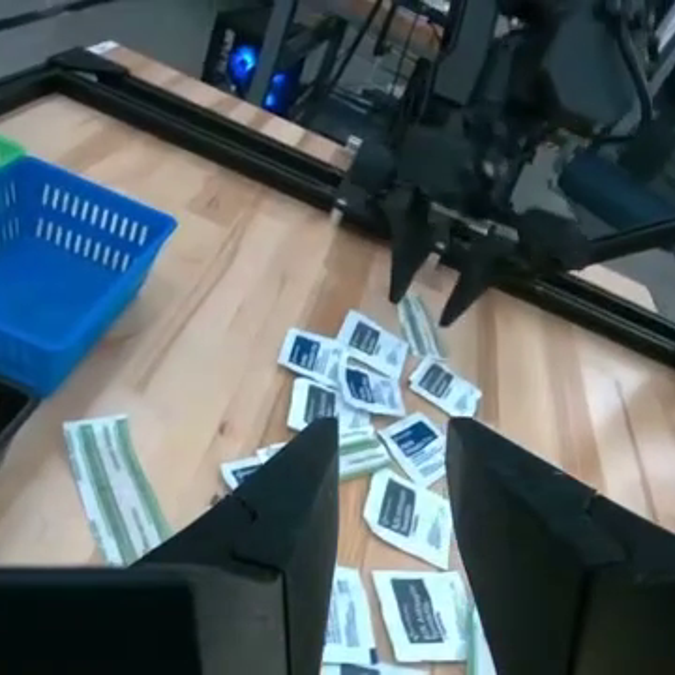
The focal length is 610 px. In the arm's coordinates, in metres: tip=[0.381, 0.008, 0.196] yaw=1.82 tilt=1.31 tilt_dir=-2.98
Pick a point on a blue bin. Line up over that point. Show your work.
Blue bin: at (6, 274)
Where the gripper would land: below the image
Error right in the image ≈ -0.180 m
Error up in the image ≈ 0.265 m
Image right, in the arm's axes = (cos(yaw), sin(yaw)) = (cos(1.82), sin(1.82)) = (-0.247, 0.969)
Image up, in the arm's axes = (-sin(yaw), cos(yaw)) = (-0.969, -0.247)
Move = error right × image right + error up × image up = -0.180 × (-0.247, 0.969) + 0.265 × (-0.969, -0.247) = (-0.212, -0.240) m
New position = tip + move = (0.381, 0.008) + (-0.212, -0.240) = (0.169, -0.232) m
Length of the move = √((-0.212)² + (-0.240)²) = 0.320 m
Lined up before the move (within 0.02 m)? 0.320 ≥ 0.02, so no
